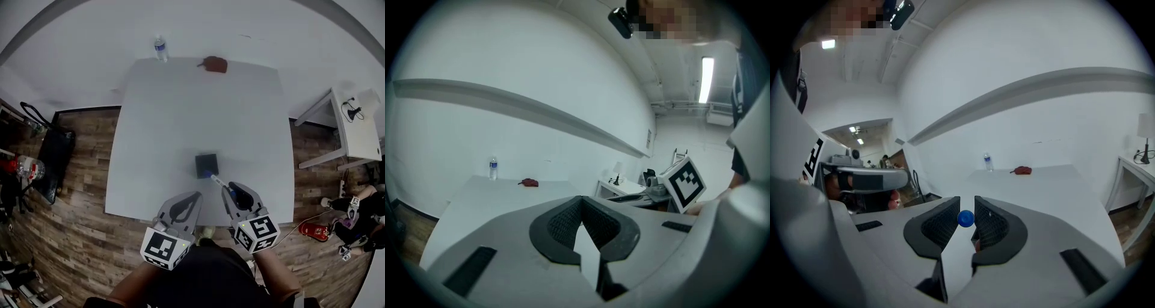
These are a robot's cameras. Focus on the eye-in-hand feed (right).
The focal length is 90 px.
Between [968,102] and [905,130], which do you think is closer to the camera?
[968,102]

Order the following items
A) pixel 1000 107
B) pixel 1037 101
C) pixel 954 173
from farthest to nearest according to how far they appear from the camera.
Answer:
pixel 954 173
pixel 1000 107
pixel 1037 101

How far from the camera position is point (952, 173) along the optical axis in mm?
1282

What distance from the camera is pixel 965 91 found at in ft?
2.230

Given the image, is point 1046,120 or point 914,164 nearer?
point 1046,120

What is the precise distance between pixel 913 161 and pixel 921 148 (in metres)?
0.431

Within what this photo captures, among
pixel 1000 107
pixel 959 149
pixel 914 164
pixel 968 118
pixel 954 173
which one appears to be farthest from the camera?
pixel 914 164

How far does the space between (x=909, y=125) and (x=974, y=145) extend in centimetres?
130.7

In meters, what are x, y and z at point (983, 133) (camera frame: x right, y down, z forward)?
(0.181, -0.178, 0.840)

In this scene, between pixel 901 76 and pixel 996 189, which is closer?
pixel 996 189

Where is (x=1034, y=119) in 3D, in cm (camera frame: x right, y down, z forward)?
(52.4, -24.2, 55.1)

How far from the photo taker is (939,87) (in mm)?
841

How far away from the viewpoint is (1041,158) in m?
0.589

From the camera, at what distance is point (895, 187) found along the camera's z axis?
0.095 meters

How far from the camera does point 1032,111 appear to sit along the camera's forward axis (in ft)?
1.782

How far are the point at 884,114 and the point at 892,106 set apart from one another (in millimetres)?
258

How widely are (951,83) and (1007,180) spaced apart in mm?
983

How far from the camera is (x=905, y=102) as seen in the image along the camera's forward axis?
1399 millimetres

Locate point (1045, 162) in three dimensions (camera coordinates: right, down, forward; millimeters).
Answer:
(642, 85, 576)

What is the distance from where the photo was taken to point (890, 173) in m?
0.092

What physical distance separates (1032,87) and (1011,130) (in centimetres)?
37.0

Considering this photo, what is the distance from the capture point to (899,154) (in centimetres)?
268.0

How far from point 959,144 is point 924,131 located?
0.663 m
